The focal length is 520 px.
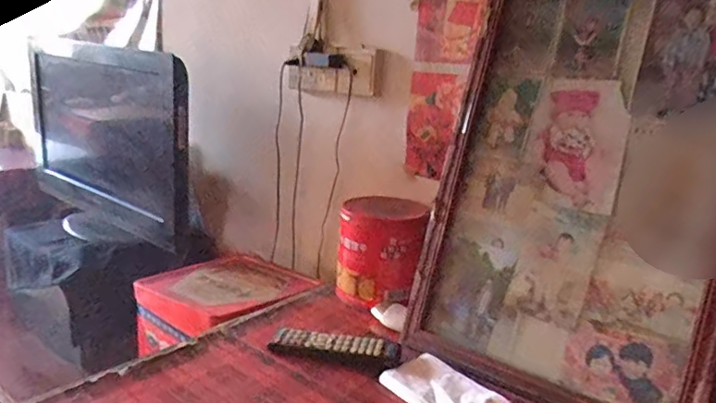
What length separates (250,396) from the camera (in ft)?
2.029

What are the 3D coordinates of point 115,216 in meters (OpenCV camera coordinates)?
(-0.563, 0.035, 1.200)

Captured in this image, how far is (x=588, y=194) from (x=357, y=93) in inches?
18.43

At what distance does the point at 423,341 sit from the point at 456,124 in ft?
1.065

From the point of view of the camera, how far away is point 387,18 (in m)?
0.926

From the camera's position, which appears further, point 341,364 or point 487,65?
point 487,65

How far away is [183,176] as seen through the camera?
1097 millimetres

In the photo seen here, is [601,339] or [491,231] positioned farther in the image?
[491,231]

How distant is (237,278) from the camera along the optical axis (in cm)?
100.7

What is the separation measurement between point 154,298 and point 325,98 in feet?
1.588

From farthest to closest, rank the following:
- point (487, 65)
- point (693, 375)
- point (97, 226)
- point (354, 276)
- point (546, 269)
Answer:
1. point (97, 226)
2. point (354, 276)
3. point (487, 65)
4. point (546, 269)
5. point (693, 375)

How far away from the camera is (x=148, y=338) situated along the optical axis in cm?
95.1

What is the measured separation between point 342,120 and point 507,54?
361mm

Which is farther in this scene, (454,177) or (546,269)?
(454,177)

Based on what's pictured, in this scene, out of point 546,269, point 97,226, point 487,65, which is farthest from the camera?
point 97,226

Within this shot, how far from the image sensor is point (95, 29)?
5.159 feet

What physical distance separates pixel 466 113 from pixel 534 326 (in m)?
0.315

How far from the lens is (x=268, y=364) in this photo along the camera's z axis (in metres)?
0.687

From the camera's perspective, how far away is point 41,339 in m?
1.250

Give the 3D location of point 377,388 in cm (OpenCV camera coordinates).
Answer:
(2.5, 23.6, 65.3)

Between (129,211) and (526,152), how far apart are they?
875mm

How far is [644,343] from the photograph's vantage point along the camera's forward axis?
24.22 inches

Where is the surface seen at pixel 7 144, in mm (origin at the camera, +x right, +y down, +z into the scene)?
(-1411, -229, 2087)
